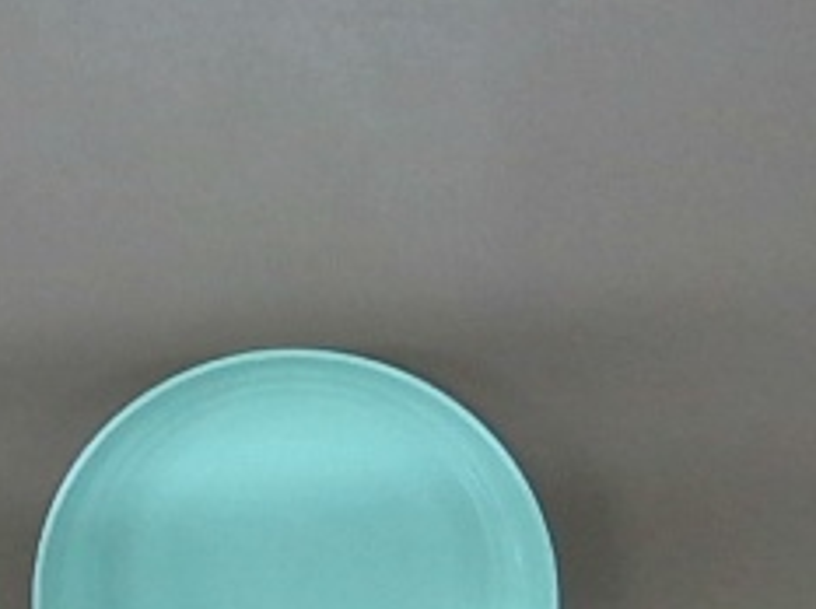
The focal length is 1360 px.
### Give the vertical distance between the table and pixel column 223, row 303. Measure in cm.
0

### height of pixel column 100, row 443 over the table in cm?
2

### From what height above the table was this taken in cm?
52

